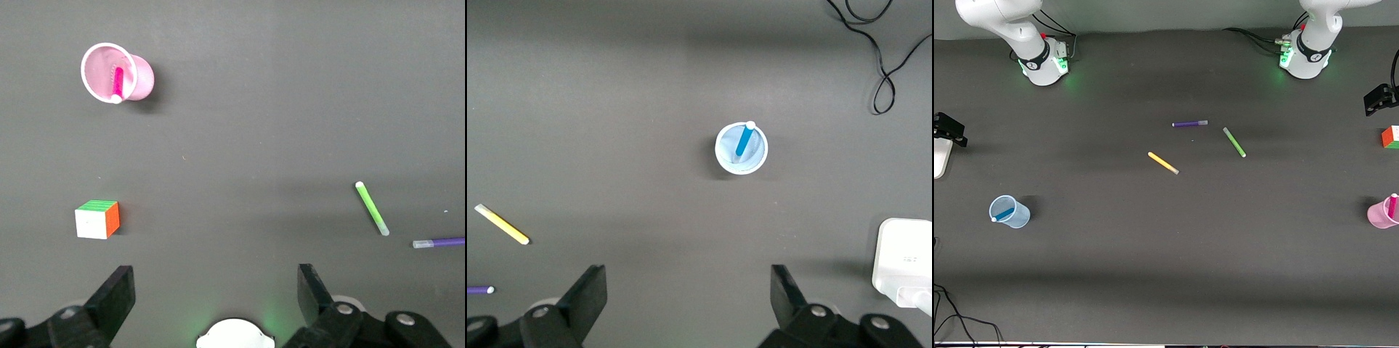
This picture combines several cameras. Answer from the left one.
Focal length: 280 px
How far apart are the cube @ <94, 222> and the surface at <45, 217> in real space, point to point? 0.157 metres
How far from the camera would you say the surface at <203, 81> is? 0.526 metres
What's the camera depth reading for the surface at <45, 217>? 0.614 metres
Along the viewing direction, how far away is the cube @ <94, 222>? 0.548 metres
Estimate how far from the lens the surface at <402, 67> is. 0.503 metres
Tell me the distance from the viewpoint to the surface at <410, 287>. 0.617 metres
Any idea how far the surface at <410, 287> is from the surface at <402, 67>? 0.466 metres
